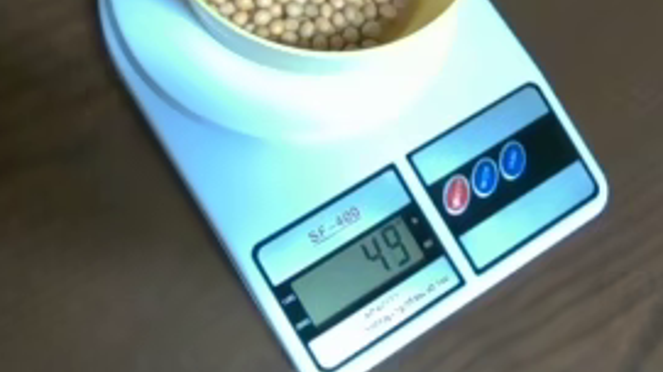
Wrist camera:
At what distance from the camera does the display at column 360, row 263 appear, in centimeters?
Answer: About 30.8 cm from the camera.
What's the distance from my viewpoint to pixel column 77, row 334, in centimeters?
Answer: Approximately 30.0 cm.
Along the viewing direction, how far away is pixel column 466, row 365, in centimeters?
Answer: It's 32.4 cm away.
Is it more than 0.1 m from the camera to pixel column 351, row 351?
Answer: Yep.
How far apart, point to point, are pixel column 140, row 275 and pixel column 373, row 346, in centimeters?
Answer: My estimate is 9.4 cm.
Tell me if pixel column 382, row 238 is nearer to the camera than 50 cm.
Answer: Yep.
